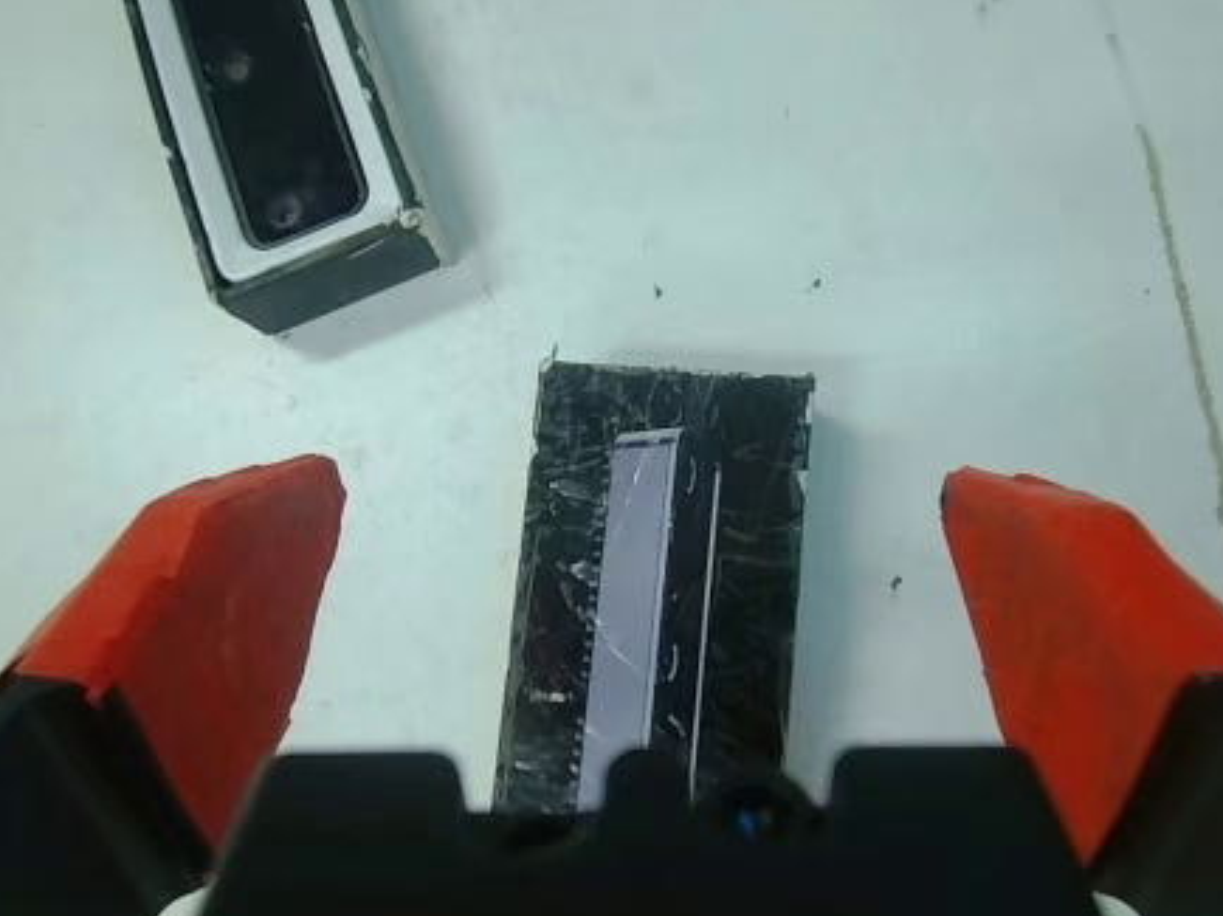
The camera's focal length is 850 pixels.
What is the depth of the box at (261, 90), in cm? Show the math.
Real size ≈ 5.1 cm
Edges: (158, 125), (372, 53)
Apparent size = sqrt((372 - 158)^2 + (125 - 53)^2) = 226 px
Depth = focal length * real size / apparent size = 850 * 5.1 / 226 = 19.2 cm
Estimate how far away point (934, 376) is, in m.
0.18
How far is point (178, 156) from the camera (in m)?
0.19
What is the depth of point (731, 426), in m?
0.16
